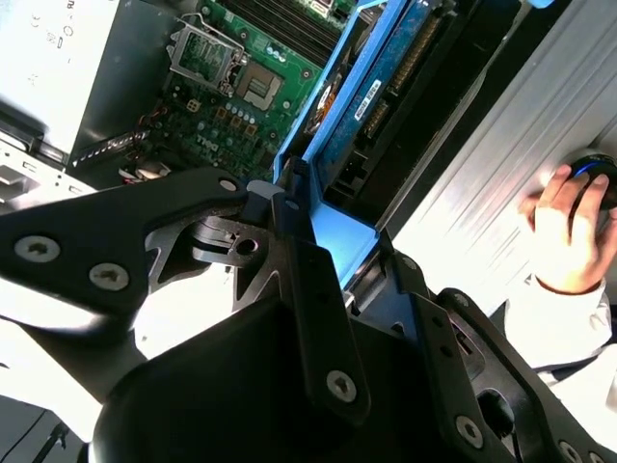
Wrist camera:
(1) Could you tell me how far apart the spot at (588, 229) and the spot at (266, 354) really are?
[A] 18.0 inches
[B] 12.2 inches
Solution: A
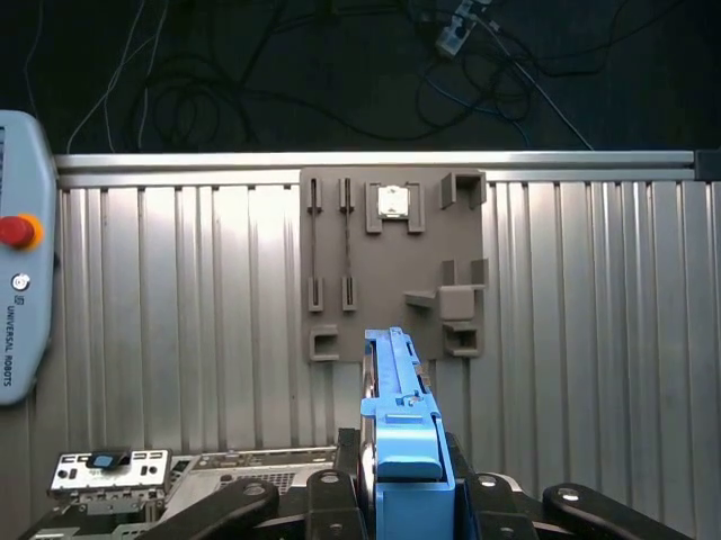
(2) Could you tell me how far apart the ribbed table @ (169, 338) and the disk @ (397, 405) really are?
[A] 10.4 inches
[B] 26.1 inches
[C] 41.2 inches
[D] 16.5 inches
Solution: D
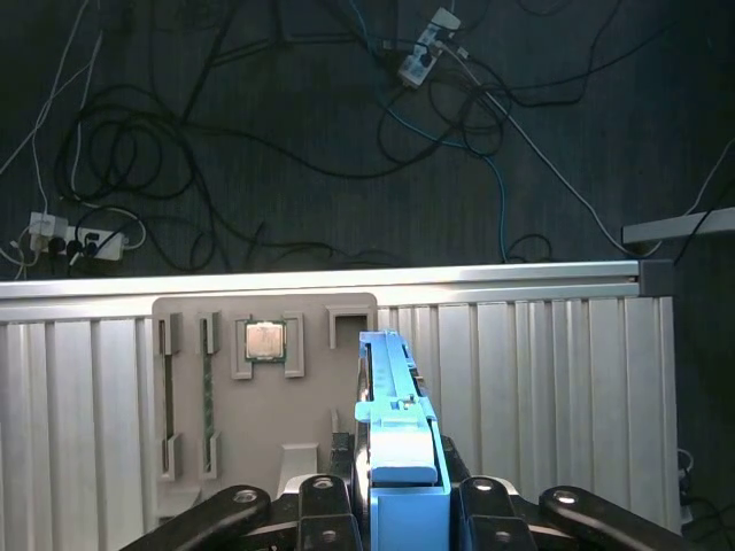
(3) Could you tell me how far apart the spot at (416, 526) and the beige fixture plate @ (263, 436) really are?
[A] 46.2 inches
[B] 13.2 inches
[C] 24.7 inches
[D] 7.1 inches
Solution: B
